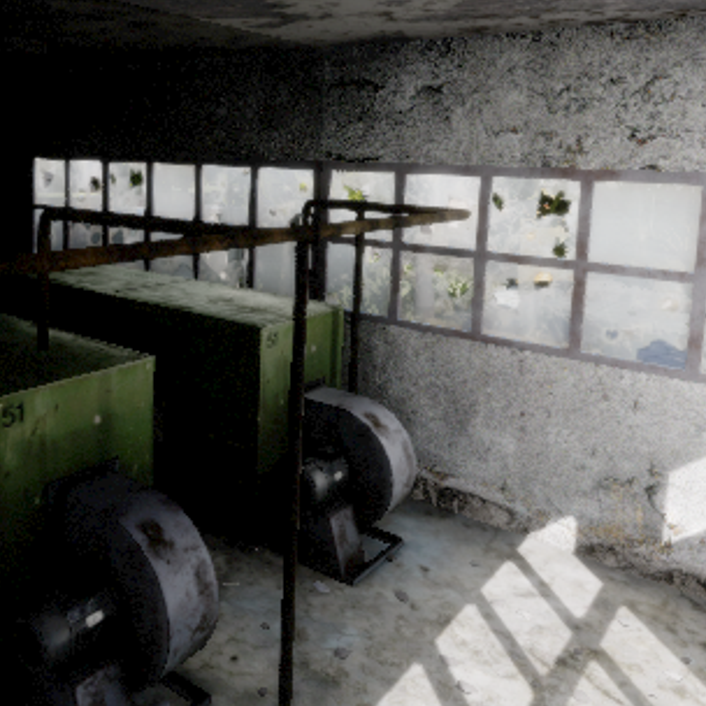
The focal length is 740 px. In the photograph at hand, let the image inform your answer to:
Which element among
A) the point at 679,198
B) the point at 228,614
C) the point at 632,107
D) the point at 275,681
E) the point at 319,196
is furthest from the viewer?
the point at 679,198

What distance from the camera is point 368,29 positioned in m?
9.74

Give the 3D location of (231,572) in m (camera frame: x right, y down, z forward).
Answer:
(-1.60, 2.67, 9.71)

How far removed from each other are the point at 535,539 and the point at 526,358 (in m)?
2.51

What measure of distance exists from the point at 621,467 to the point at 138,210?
15587 millimetres

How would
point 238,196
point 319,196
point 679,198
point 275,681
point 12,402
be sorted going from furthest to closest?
1. point 238,196
2. point 679,198
3. point 319,196
4. point 275,681
5. point 12,402

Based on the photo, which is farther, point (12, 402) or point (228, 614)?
point (228, 614)

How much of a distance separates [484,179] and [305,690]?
679 cm

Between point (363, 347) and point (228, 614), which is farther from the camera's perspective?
point (363, 347)

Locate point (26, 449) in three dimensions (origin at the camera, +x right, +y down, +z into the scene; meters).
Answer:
(-2.99, 0.89, 6.58)

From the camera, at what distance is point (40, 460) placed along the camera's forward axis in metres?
6.75

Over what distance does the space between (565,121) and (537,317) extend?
58.3ft

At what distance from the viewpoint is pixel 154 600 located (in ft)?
21.4

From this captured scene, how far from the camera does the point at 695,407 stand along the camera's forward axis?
1017 centimetres

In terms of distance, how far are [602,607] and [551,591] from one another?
0.55 meters

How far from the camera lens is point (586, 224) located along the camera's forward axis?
1030 centimetres

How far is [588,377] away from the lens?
35.1 feet

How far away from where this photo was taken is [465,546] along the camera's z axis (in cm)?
1110

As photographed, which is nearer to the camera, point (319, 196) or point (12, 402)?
point (12, 402)

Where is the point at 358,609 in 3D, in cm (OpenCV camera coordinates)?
(-5, 286, 936)

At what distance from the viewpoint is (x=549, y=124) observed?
10182 mm

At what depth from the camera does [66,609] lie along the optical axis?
629 cm

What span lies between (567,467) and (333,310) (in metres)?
3.68
